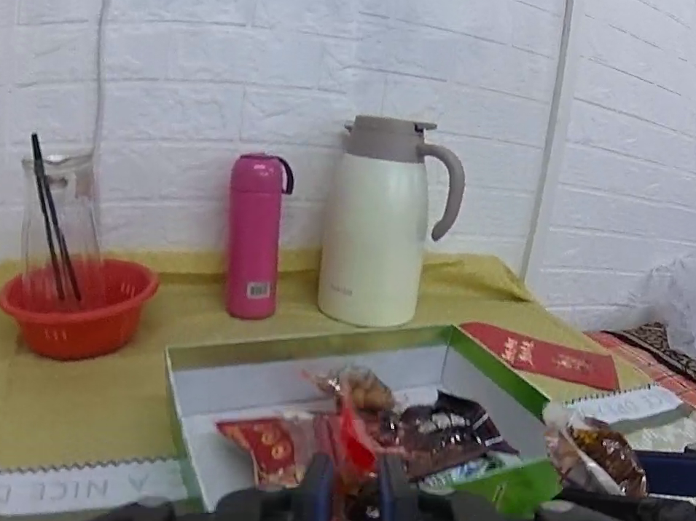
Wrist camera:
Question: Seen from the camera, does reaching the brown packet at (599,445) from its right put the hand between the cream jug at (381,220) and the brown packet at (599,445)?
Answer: no

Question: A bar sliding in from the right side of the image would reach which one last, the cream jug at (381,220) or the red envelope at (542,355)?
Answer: the cream jug

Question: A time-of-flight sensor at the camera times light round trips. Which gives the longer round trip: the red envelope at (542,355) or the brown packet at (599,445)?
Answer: the red envelope

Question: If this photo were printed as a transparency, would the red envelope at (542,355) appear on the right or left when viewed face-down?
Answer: left

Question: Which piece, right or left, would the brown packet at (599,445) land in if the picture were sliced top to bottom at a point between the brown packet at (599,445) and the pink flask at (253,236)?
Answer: right

